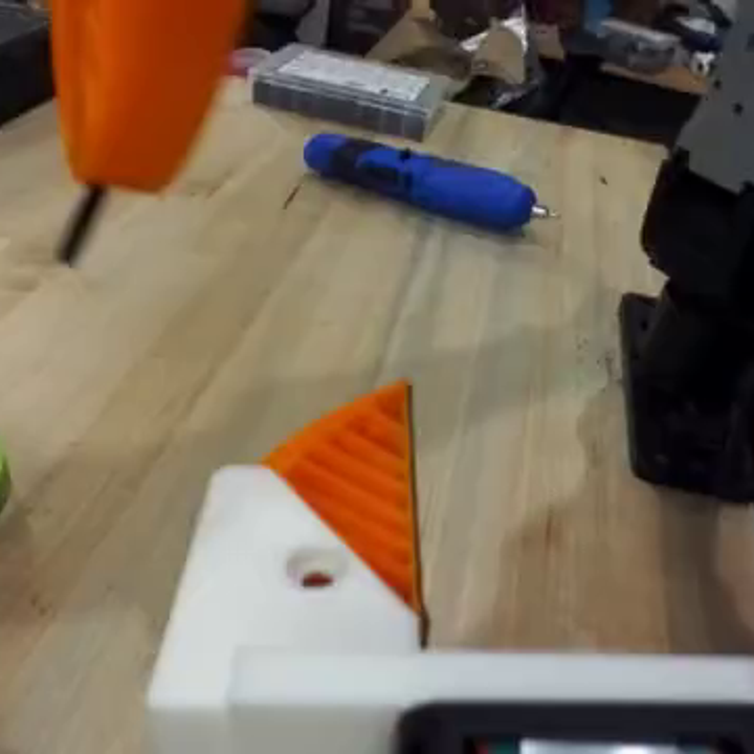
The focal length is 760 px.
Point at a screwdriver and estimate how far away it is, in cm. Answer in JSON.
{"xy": [466, 191], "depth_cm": 62.8}
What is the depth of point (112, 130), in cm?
14.5
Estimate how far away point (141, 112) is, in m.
0.14
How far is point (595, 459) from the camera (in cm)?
43.8
